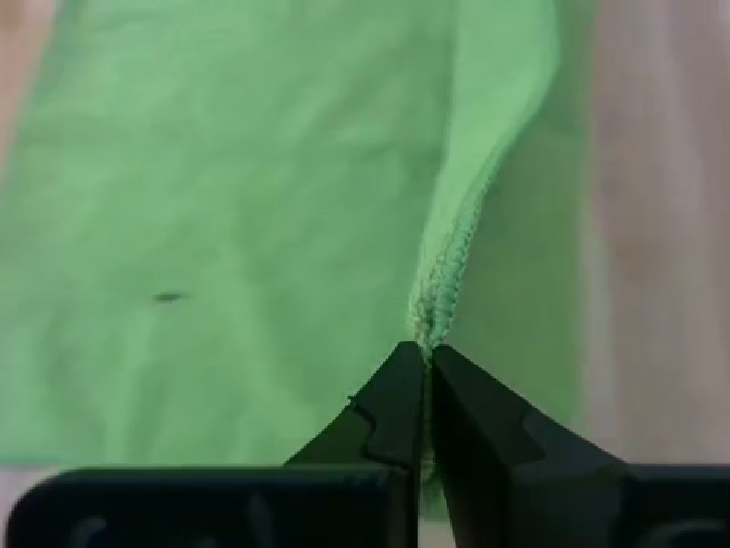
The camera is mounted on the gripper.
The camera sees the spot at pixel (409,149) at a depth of 22 cm.
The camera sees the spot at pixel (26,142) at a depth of 24 cm.
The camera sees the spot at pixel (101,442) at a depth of 19 cm.
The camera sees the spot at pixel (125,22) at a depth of 26 cm.
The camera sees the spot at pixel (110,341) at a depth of 21 cm.
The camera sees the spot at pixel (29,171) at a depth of 24 cm.
